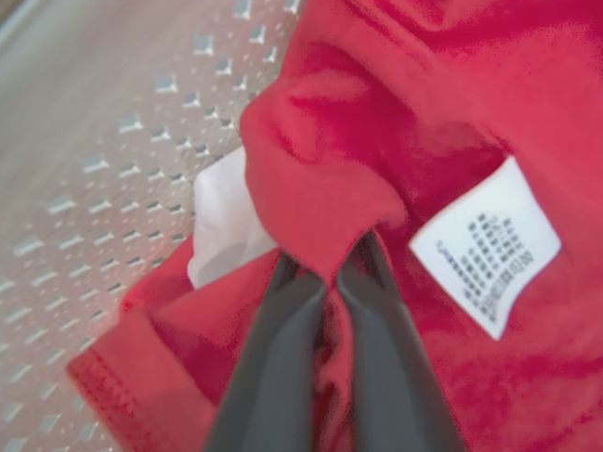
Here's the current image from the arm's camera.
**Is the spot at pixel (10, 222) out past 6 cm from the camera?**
Yes.

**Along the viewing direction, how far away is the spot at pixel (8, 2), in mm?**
About 72 mm.

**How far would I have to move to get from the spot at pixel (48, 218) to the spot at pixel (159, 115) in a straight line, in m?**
Around 0.039 m.

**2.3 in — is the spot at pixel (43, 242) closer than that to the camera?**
No.

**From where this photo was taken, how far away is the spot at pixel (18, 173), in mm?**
103 mm from the camera.

